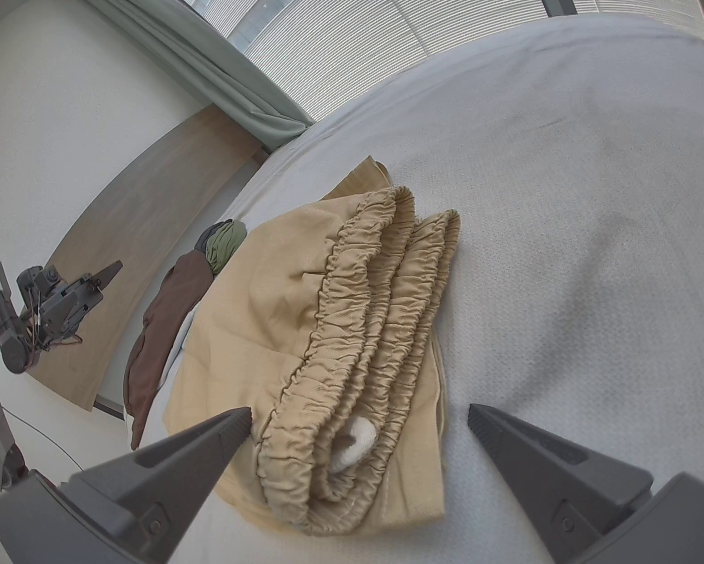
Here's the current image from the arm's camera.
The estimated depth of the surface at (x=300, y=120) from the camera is 1.07 m.
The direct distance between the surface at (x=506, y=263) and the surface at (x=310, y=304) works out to 0.09 m.
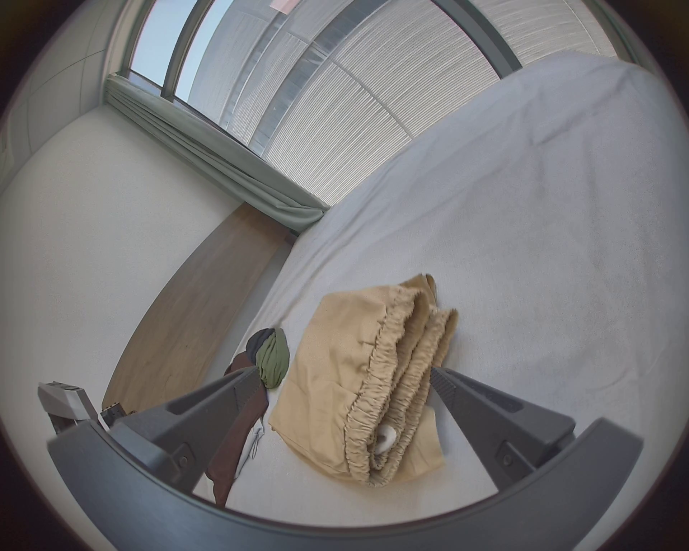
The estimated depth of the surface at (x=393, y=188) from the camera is 0.50 m.
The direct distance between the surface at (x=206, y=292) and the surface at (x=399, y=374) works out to 1.02 m.
